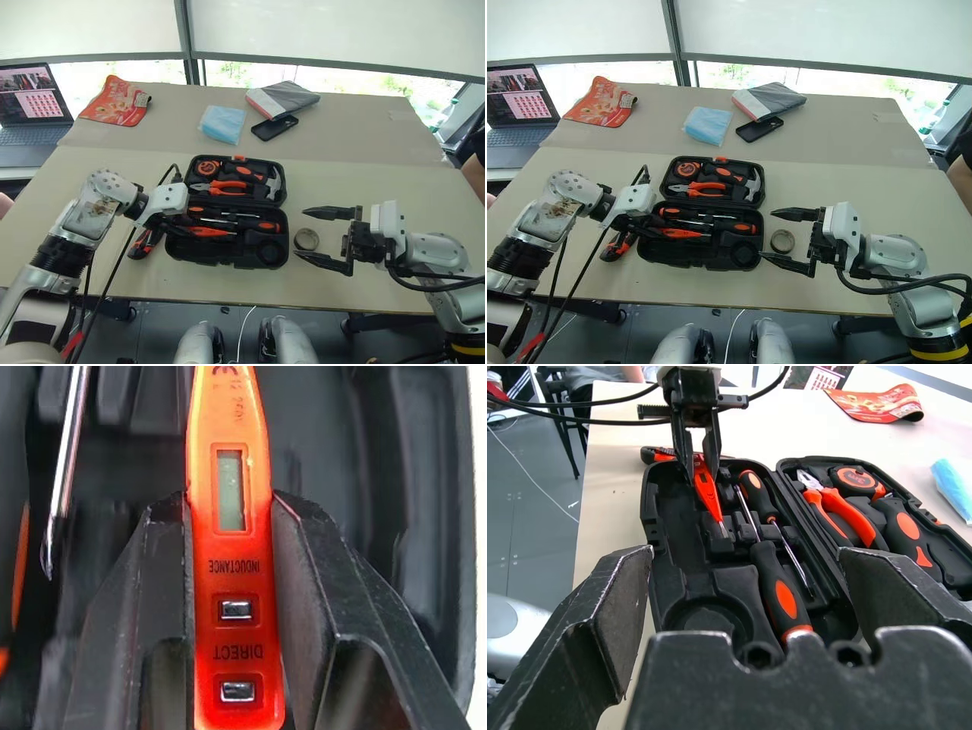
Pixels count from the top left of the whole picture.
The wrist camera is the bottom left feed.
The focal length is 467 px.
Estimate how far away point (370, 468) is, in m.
0.127
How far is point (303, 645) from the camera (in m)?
0.068
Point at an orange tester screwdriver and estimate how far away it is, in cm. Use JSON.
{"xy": [231, 505], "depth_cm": 8.9}
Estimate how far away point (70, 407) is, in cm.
12.0
